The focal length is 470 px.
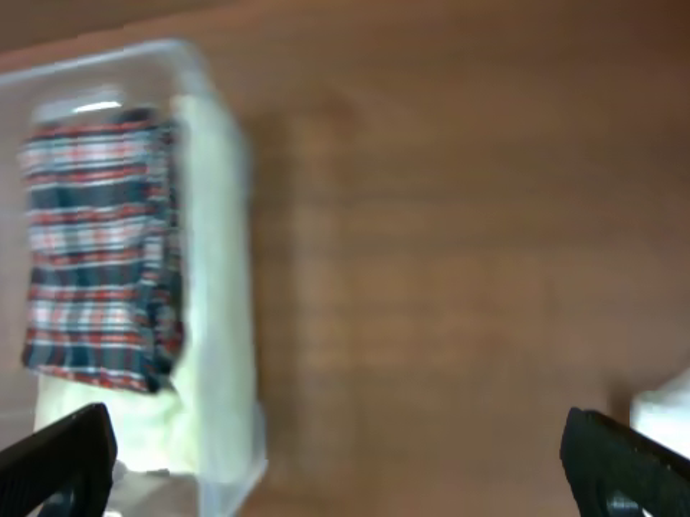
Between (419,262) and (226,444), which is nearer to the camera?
(226,444)

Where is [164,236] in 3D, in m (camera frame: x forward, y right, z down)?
(0.380, -0.147, -0.018)

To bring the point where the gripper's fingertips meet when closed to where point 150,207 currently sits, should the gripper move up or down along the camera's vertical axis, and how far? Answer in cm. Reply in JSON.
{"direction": "up", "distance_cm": 7.6}

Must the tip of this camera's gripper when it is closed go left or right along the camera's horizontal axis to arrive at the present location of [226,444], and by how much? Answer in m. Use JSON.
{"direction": "left", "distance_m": 0.097}

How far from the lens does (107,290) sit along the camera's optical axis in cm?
40.0

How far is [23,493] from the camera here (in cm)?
6.8

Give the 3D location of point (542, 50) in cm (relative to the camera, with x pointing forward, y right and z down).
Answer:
(41.4, 17.7, -18.6)

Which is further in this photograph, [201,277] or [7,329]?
[7,329]

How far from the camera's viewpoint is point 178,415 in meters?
0.41

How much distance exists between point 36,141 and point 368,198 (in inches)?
11.37

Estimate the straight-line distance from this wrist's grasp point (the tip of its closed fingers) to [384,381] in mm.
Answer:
337

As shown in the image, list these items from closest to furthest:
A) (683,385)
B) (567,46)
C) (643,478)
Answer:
(643,478) → (683,385) → (567,46)

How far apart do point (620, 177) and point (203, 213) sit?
1.149 ft

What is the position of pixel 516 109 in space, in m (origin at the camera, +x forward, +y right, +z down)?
(0.415, 0.154, -0.133)

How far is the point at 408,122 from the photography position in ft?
1.43

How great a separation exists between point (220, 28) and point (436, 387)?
0.42 meters

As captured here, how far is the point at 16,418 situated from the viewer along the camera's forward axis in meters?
0.45

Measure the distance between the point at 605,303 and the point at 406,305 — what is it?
167mm

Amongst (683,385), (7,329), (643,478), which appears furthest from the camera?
(7,329)

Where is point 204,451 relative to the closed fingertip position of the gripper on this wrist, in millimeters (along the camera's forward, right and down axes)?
(250, -104, 108)

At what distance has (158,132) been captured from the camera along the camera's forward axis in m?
0.38

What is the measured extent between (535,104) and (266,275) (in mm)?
293

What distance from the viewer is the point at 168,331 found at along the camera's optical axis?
0.38 m

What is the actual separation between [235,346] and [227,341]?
0.057 ft

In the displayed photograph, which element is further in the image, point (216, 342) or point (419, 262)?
point (419, 262)

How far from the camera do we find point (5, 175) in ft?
1.53

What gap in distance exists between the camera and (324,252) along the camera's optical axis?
44.4cm
